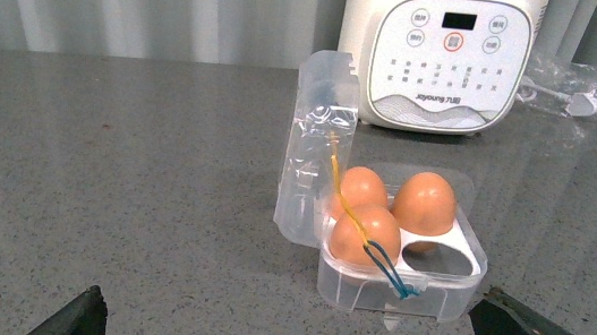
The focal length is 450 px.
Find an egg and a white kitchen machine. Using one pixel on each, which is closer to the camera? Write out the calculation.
Egg: at (376, 218), depth ≈ 27.4 cm
White kitchen machine: at (446, 5), depth ≈ 44.2 cm
Comparison: 27.4 < 44.2
Closer to the camera: egg
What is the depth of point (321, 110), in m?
0.236
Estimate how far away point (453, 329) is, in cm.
28.2
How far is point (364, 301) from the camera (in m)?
0.287
